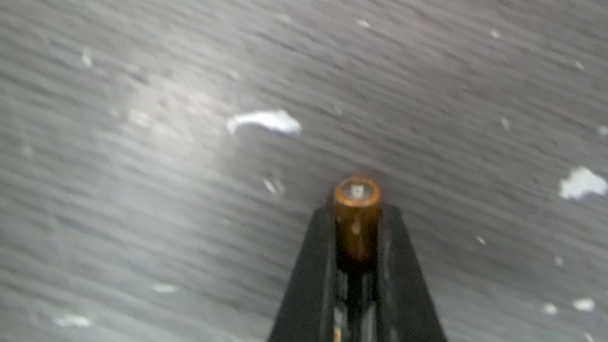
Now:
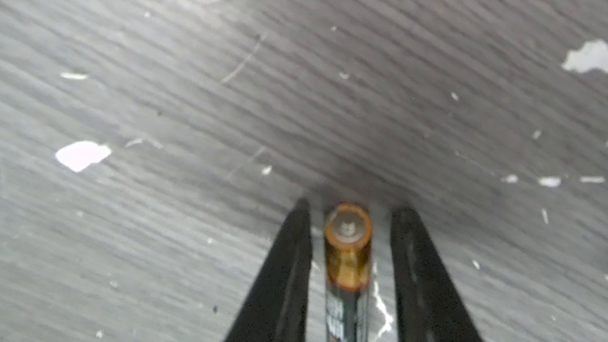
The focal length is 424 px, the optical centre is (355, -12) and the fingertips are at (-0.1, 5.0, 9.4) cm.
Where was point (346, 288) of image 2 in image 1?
out of view
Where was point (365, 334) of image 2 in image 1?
out of view
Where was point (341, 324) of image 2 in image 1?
out of view
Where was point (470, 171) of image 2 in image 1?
[513, 310]
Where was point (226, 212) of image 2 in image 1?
out of view
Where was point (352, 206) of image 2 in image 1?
out of view
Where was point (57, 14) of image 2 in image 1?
[153, 236]
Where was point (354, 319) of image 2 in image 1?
out of view
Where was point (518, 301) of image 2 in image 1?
out of view
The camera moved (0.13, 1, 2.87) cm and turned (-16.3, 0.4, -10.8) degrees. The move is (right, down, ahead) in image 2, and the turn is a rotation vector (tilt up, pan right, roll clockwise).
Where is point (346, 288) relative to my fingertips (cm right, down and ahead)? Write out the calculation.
Match in image 1: out of view, so can't triangulate
Depth ≈ 9.1 cm
Right of the camera ≈ -0.2 cm
Down from the camera ≈ 6.1 cm
Offset = (right, down, depth) − fingertips = (-0.2, 6.1, 9.1) − (-0.1, 5.0, 9.4) = (-0.1, 1.1, -0.3) cm
Would the fingertips close on that exact spot? yes
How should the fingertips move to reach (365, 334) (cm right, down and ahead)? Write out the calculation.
Match in image 1: out of view, so can't triangulate
Depth ≈ 9.9 cm
Right of the camera ≈ 0.3 cm
Down from the camera ≈ 7.6 cm
Offset = (right, down, depth) − fingertips = (0.3, 7.6, 9.9) − (-0.1, 5.0, 9.4) = (0.4, 2.6, 0.5) cm
Would the fingertips close on that exact spot? no
